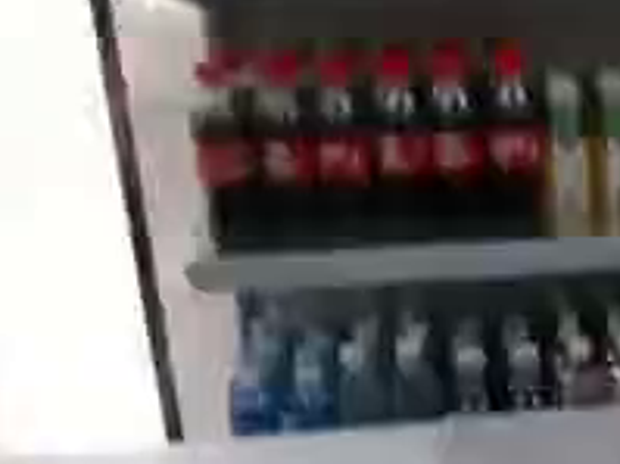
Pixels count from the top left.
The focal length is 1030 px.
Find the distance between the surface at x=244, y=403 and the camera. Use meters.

It's 1.397 meters away.

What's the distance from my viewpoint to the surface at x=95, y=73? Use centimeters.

I'd say 201.7 centimeters.

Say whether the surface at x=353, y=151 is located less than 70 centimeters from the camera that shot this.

no

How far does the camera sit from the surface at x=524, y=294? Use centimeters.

Its depth is about 155.0 centimeters.

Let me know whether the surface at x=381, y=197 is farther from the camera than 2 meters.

no

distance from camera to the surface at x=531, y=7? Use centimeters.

About 157.0 centimeters.

